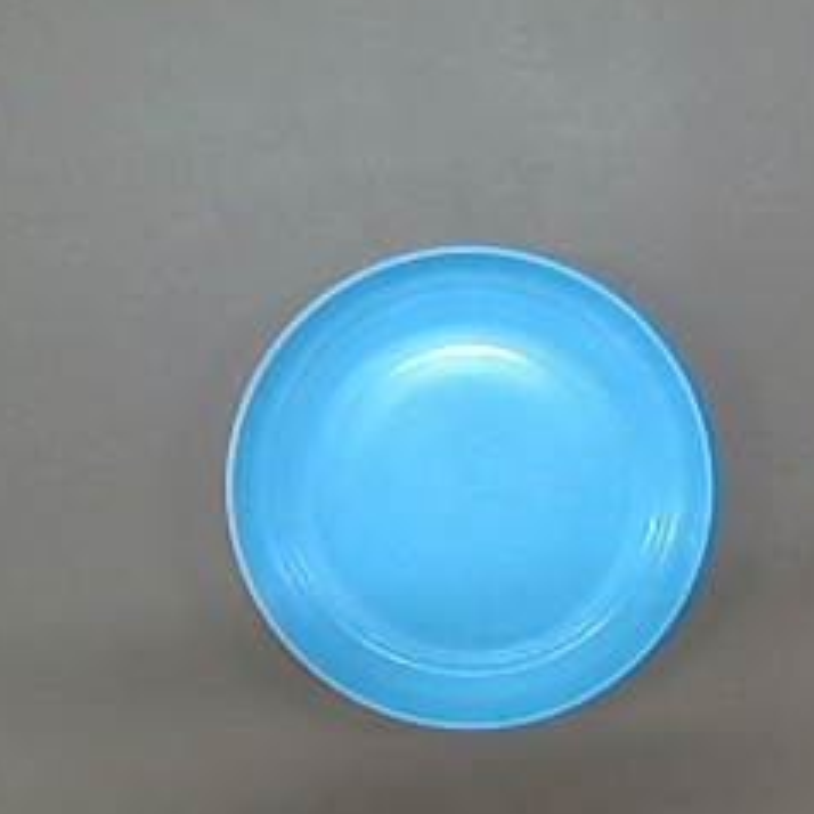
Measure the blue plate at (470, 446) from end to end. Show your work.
Physical span ≈ 19.8 cm
Edges: (227, 487), (713, 487)
Span in the image = 713 - 227 = 486 px
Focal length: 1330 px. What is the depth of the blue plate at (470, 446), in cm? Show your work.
Distance from the camera = focal length · physical span / span in the image = 1330 · 19.8 / 486 = 54.2 cm
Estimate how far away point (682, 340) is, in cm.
55.7
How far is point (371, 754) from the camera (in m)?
0.584
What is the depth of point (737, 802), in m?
0.596
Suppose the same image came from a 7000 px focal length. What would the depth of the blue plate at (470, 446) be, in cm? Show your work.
Distance from the camera = focal length · physical span / span in the image = 7000 · 19.8 / 486 = 285.2 cm
